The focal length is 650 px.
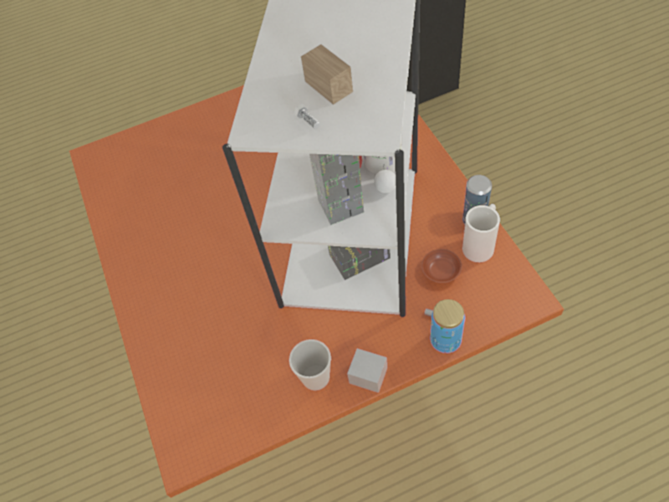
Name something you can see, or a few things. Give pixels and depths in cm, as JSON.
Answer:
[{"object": "cup", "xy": [311, 363], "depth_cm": 132.8}, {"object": "mug", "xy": [477, 240], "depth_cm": 136.7}, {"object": "bowl", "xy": [441, 265], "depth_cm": 143.4}, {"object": "ball", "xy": [385, 181], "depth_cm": 120.3}]

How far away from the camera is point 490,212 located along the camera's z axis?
4.519 ft

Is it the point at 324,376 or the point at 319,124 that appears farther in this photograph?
the point at 324,376

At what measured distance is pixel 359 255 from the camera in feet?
4.542

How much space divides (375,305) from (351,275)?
88mm

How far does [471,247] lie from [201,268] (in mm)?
605

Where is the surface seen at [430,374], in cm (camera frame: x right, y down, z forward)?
(19.3, 24.9, 132.2)

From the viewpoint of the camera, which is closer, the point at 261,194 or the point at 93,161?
the point at 261,194

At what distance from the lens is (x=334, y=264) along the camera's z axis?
4.778 feet

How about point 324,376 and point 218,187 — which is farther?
point 218,187

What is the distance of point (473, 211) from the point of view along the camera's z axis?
1.380m

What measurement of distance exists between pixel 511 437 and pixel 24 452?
145.9 cm

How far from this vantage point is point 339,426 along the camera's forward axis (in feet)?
6.384

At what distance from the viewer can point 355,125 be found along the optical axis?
99.6cm

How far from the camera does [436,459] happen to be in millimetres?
1866

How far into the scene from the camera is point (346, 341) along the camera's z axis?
1361 millimetres

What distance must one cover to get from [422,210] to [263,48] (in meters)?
0.581

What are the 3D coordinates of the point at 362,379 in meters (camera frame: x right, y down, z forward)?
(0.054, 0.248, 1.265)
